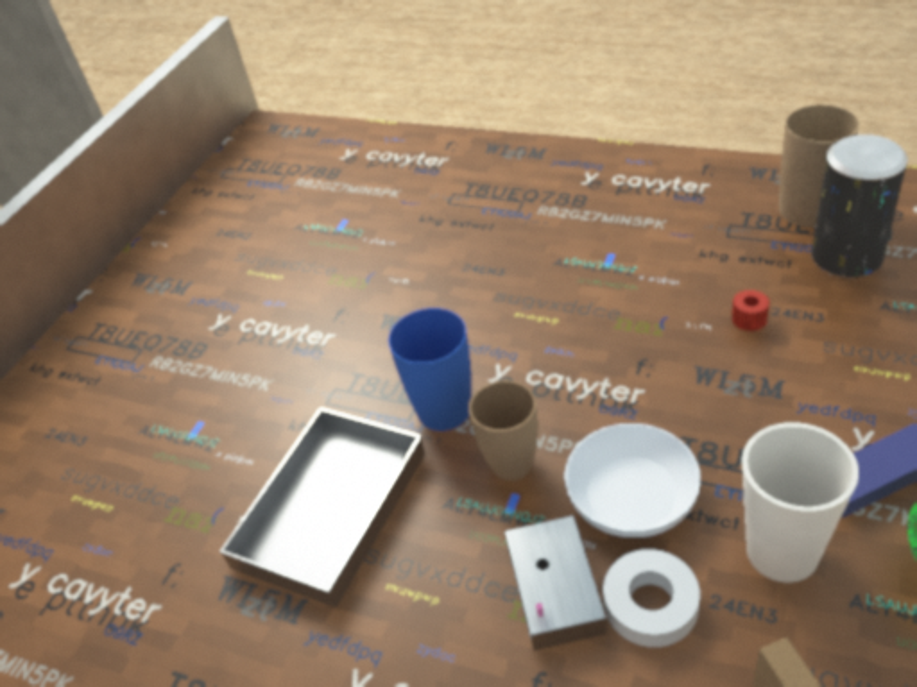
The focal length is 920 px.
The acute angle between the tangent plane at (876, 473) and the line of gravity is 90 deg.
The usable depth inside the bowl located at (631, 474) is 23 millimeters.
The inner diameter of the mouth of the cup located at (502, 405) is 50 millimeters.
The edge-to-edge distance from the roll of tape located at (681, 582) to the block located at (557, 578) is 4 millimeters.
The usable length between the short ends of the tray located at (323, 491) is 154 millimeters.
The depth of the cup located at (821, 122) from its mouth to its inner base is 102 millimeters.
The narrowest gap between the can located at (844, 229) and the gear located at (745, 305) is 81 millimeters.
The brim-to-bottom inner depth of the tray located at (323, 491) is 24 millimeters.
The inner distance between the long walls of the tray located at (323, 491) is 99 millimeters.
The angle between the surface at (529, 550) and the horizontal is 1 deg.
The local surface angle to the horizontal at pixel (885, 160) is 1 deg.
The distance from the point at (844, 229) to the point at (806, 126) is 143 millimeters.
